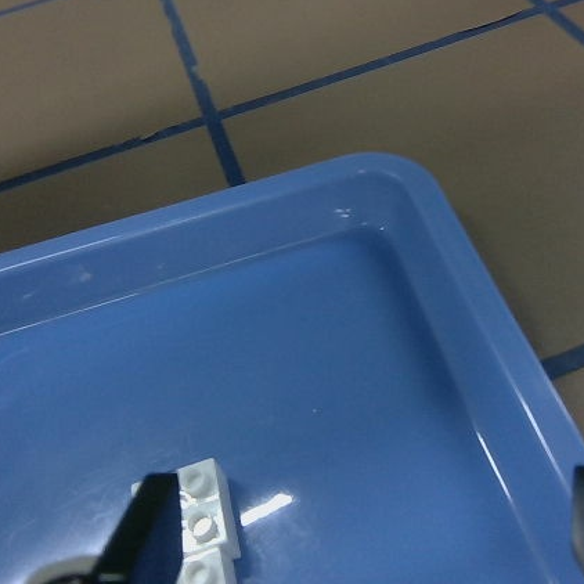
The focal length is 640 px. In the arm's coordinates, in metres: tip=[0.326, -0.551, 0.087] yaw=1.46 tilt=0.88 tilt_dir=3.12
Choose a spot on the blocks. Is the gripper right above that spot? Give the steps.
Blocks: pixel (201, 514)
Spot straight below the gripper: below the image
Gap right in the image: about -0.066 m
Gap up in the image: about 0.024 m
Image right, in the arm's axes = (cos(yaw), sin(yaw)) = (cos(1.46), sin(1.46)) = (0.111, 0.994)
Image up, in the arm's axes = (-sin(yaw), cos(yaw)) = (-0.994, 0.111)
Move = gap right * image right + gap up * image up = -0.066 * (0.111, 0.994) + 0.024 * (-0.994, 0.111) = (-0.031, -0.063) m
Goal = tip + move = (0.326, -0.551) + (-0.031, -0.063) = (0.295, -0.614) m
Length of the move = sqrt((-0.031)^2 + (-0.063)^2) = 0.070 m
Lined up (within 0.02 m)? 0.070 >= 0.02, so no
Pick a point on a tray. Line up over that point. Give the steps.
Tray: pixel (295, 321)
Spot straight below the gripper: below the image
Gap right in the image: about -0.036 m
Gap up in the image: about 0.115 m
Image right, in the arm's axes = (cos(yaw), sin(yaw)) = (cos(1.46), sin(1.46)) = (0.111, 0.994)
Image up, in the arm's axes = (-sin(yaw), cos(yaw)) = (-0.994, 0.111)
Move = gap right * image right + gap up * image up = -0.036 * (0.111, 0.994) + 0.115 * (-0.994, 0.111) = (-0.118, -0.023) m
Goal = tip + move = (0.326, -0.551) + (-0.118, -0.023) = (0.208, -0.574) m
Length of the move = sqrt((-0.118)^2 + (-0.023)^2) = 0.120 m
Already lined up (within 0.02 m)? 0.120 >= 0.02, so no
